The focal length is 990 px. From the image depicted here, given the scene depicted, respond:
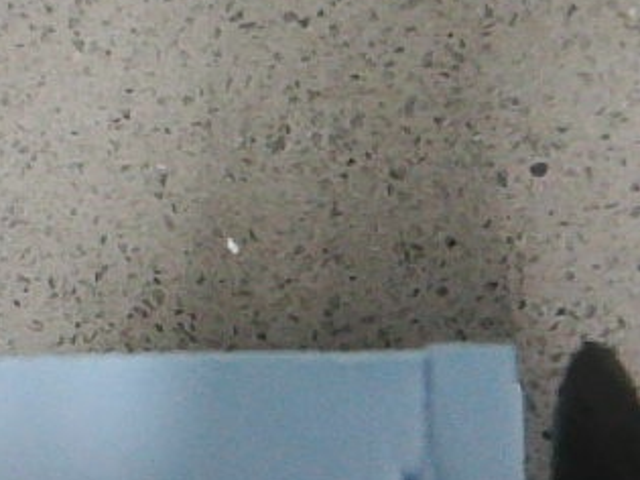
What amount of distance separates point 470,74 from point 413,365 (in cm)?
13.3

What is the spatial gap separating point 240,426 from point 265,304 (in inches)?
5.02

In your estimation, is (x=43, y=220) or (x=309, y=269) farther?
(x=43, y=220)

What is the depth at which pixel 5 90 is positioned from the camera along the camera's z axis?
24.5 centimetres

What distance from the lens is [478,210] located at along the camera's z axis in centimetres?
20.8

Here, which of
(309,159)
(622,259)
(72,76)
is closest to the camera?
(622,259)

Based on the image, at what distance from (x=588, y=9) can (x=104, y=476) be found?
0.155 m

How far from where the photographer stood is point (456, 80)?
0.213 meters

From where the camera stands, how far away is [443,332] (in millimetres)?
206

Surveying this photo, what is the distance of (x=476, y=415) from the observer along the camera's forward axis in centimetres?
8.9

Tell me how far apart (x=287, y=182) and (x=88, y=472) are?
135mm

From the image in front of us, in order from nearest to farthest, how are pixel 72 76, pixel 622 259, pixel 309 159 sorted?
1. pixel 622 259
2. pixel 309 159
3. pixel 72 76

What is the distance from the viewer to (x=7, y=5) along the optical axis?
0.248 m

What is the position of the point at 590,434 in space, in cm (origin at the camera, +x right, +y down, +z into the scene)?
(2.8, 2.0, 10.4)

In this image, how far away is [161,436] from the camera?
0.298 feet

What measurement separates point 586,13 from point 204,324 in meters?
0.104

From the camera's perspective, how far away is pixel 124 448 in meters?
0.091

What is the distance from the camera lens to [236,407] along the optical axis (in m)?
0.091

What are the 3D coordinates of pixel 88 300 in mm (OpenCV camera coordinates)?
(-54, 14, 230)

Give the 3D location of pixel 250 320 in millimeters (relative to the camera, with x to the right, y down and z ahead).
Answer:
(-15, 18, 218)

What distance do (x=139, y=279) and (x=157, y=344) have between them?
1.6 centimetres
